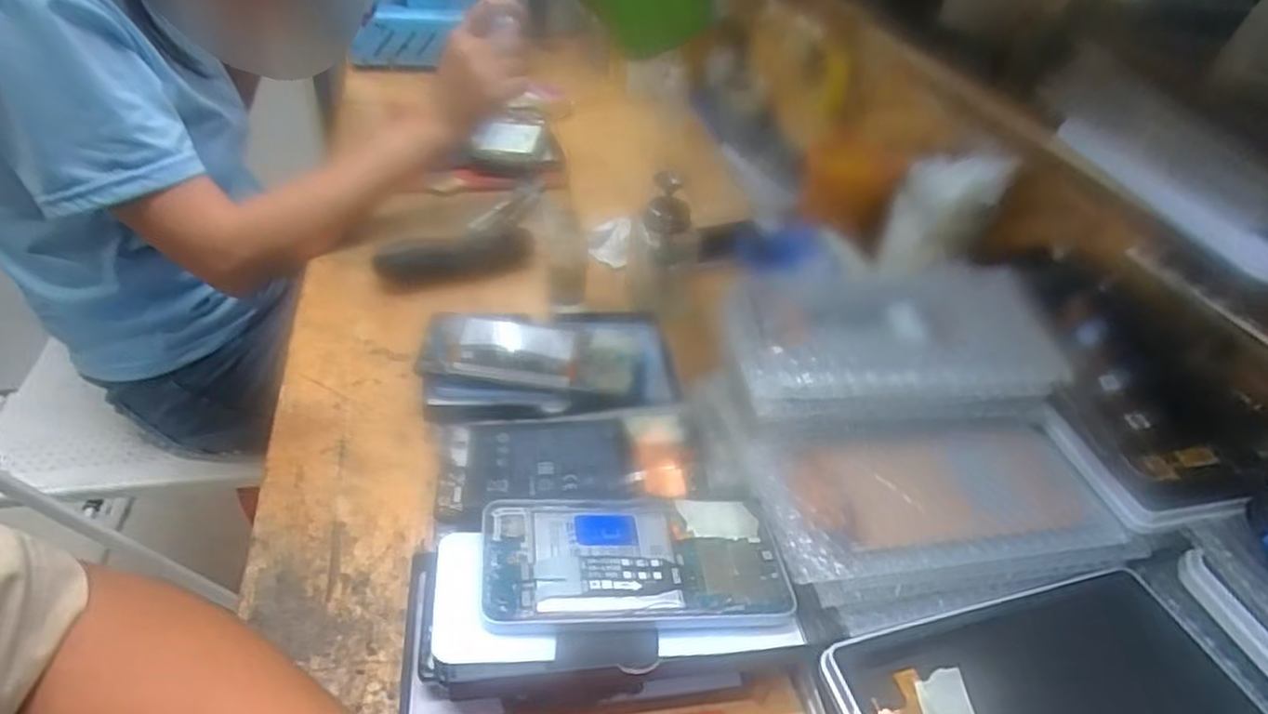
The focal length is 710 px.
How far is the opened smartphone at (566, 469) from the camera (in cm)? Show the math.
Edges: (436, 477), (699, 458)
Actual size across the line of sight ≈ 16.1 cm
Apparent size = √((699 - 436)² + (477 - 458)²) = 264 px
Distance from the camera = focal length × actual size / apparent size = 710 × 16.1 / 264 = 43.3 cm
